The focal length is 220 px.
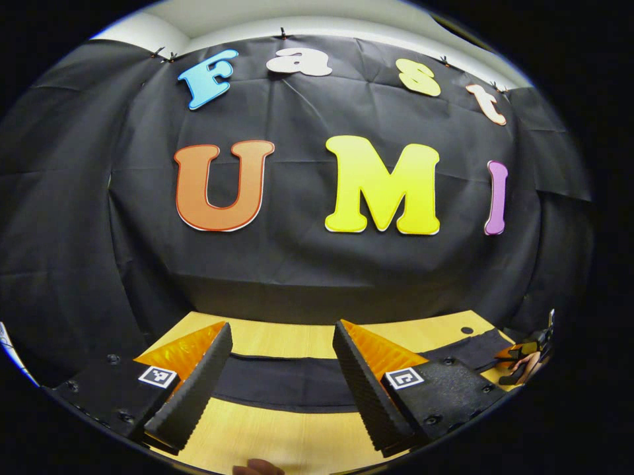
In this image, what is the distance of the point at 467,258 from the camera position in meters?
0.612

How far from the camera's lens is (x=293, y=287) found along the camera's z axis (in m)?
0.578

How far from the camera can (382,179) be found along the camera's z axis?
55.7 centimetres

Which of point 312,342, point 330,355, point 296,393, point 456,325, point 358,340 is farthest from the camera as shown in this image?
point 456,325

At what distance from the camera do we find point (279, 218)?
1.849ft

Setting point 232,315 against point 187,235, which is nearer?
point 187,235

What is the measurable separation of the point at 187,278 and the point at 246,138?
532 millimetres

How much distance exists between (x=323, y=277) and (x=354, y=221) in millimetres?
195

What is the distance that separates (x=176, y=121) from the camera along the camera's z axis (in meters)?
0.539

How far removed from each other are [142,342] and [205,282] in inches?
17.41

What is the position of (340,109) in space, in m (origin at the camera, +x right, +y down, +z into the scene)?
(0.087, -0.443, 0.537)

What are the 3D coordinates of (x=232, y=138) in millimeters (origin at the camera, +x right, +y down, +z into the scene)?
(-248, -350, 549)

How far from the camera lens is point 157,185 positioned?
53.2cm

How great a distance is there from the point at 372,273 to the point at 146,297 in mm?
811

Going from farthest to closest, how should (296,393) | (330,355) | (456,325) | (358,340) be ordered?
(456,325) → (330,355) → (296,393) → (358,340)

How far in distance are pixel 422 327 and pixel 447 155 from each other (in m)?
0.659

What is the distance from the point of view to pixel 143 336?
1.730 ft

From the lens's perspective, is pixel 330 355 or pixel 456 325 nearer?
pixel 330 355

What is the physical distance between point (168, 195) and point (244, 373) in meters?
0.632

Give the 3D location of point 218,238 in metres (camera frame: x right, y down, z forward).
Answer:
(-0.281, 0.002, 0.560)

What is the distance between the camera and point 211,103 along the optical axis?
545mm

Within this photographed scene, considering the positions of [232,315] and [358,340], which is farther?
[232,315]

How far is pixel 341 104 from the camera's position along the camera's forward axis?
535mm
